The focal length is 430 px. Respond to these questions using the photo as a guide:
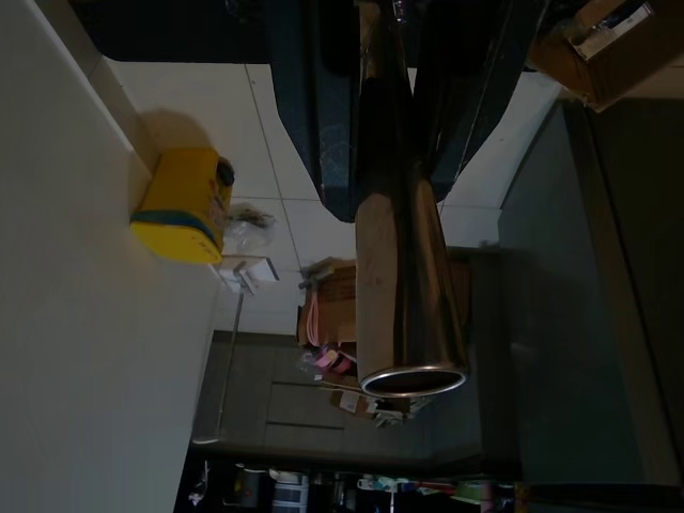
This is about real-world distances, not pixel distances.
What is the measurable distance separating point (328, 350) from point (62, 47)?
106.9 cm

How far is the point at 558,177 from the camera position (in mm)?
837

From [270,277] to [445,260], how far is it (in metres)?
1.601

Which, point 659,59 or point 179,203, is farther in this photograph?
point 179,203

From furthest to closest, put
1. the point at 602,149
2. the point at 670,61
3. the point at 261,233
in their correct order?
the point at 261,233 > the point at 602,149 > the point at 670,61

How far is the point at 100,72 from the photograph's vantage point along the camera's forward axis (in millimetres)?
862

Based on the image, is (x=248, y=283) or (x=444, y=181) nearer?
(x=444, y=181)

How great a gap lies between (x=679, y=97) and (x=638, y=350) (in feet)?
1.879

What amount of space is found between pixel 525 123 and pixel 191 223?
77.8cm

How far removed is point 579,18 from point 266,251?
1121mm

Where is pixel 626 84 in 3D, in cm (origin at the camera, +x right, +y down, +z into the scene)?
(47.3, -29.4, 68.6)

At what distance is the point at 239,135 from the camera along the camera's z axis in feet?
3.351

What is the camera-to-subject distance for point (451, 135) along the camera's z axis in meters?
0.072

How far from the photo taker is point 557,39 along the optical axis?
721mm

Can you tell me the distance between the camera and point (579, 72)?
0.734 metres

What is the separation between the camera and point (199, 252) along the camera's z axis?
41.11 inches

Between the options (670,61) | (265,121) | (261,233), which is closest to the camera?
(670,61)

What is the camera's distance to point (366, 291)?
0.234 ft

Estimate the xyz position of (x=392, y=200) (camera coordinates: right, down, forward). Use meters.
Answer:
(0.009, -0.011, 0.074)

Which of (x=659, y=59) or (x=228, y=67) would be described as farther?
(x=228, y=67)

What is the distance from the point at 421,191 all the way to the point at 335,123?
2.0 cm

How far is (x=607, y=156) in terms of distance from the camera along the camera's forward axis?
78.3 centimetres

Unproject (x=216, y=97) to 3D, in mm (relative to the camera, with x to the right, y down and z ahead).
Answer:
(-270, -366, 927)
